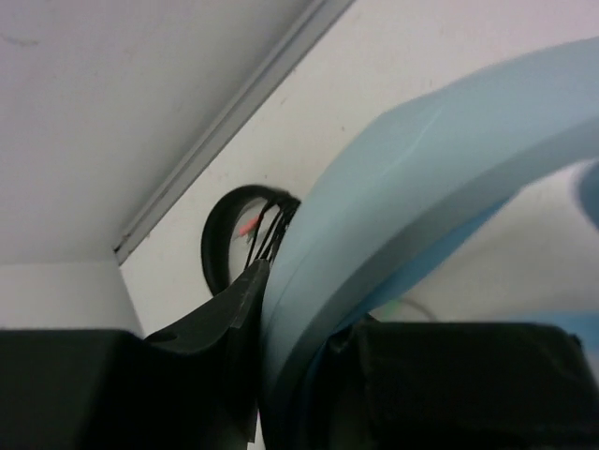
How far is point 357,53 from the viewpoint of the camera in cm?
36.2

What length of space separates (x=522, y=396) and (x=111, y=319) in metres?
0.68

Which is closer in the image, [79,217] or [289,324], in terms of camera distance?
[289,324]

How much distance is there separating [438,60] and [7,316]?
0.62 meters

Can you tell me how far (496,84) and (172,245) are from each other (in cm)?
49.5

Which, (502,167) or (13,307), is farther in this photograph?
(13,307)

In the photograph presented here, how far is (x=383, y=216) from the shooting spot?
2.59 inches

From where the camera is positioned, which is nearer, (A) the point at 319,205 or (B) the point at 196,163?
(A) the point at 319,205

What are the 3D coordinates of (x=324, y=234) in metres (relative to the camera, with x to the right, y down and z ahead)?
(0.004, 0.001, 0.073)

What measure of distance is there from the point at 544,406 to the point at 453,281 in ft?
0.98

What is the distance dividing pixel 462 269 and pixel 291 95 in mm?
254

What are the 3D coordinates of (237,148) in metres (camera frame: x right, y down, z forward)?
(-0.079, -0.099, 0.448)

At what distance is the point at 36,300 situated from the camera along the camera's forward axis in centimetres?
54.1

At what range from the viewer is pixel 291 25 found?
1.430 feet

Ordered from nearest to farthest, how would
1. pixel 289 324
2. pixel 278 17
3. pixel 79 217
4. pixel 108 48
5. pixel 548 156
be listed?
1. pixel 548 156
2. pixel 289 324
3. pixel 108 48
4. pixel 278 17
5. pixel 79 217

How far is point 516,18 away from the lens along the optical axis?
288 millimetres

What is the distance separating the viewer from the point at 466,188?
0.06 meters

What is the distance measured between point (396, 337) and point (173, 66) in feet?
1.49

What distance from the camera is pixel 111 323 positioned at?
600 millimetres

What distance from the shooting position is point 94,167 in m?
0.48

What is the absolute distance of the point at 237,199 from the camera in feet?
1.30

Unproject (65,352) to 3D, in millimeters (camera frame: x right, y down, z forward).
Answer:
(-22, 11, 33)

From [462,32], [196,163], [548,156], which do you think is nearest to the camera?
[548,156]
